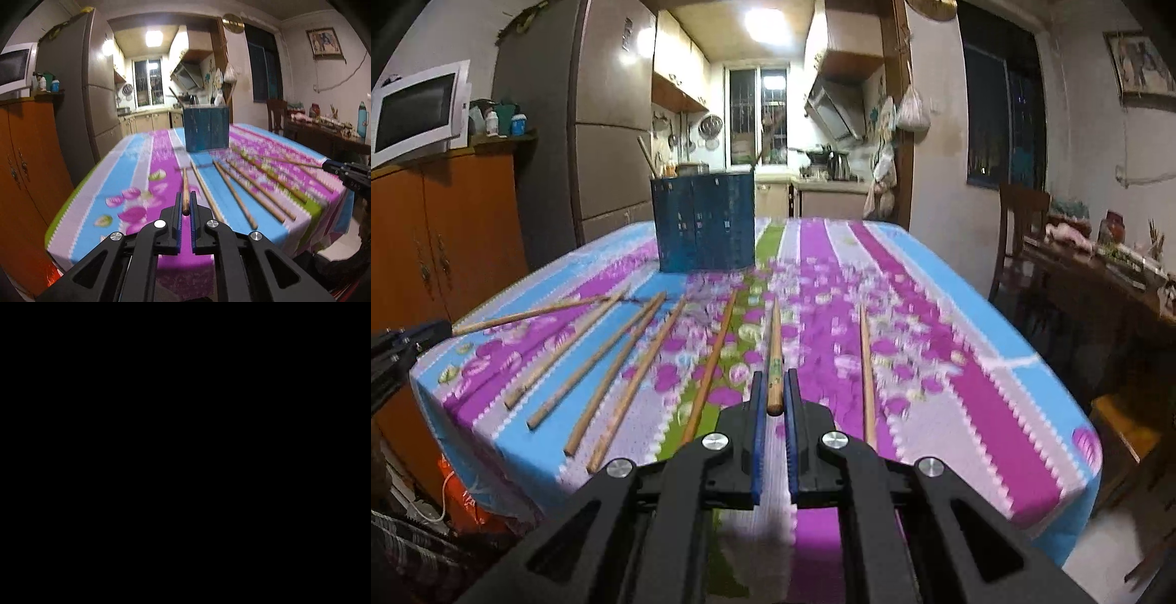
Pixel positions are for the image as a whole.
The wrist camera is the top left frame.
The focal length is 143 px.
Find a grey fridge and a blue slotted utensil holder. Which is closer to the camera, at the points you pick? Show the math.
Grey fridge: at (74, 104), depth: about 68.7 cm
Blue slotted utensil holder: at (205, 128), depth: about 42.5 cm
Compare the depths: 42.5 < 68.7
Closer: blue slotted utensil holder
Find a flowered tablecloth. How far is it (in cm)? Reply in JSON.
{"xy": [139, 186], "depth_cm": 29.3}
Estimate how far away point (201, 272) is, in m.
0.129
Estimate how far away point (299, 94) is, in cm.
165.4
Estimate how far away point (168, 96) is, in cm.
336.1
